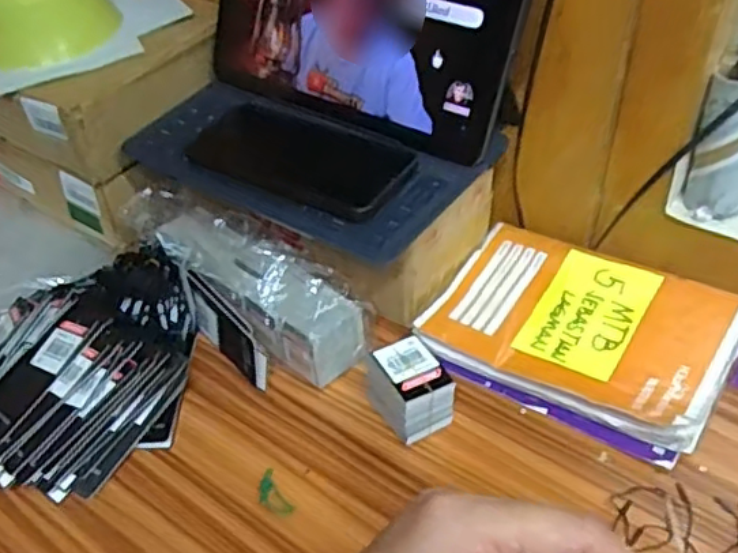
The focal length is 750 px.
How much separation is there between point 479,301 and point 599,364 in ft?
0.34

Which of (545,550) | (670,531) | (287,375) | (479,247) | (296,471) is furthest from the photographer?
(479,247)

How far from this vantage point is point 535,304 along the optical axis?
595mm

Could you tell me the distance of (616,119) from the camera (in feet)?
1.86

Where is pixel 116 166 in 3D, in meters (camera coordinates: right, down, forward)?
(-0.217, -0.092, 0.640)

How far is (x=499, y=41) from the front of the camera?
0.54 meters

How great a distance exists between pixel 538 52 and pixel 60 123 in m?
0.38

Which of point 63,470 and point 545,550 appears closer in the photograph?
point 545,550

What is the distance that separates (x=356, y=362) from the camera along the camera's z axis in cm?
57.4

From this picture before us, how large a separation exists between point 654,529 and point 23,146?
610mm

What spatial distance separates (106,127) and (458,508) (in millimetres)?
498

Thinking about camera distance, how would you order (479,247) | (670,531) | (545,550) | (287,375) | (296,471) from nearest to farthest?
(545,550) < (670,531) < (296,471) < (287,375) < (479,247)

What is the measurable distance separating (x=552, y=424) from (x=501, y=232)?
7.29 inches

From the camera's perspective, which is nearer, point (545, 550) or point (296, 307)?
point (545, 550)

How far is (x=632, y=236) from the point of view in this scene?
60.6 centimetres

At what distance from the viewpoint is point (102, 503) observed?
497mm

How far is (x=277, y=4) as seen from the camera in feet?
2.05

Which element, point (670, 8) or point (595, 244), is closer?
point (670, 8)

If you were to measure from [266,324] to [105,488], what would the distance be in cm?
16.5

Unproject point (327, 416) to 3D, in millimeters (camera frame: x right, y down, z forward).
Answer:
(-32, 104, 548)

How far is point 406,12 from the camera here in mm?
587

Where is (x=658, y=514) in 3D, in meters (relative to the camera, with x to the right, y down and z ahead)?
(0.179, 0.149, 0.474)

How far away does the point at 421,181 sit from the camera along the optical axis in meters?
0.56
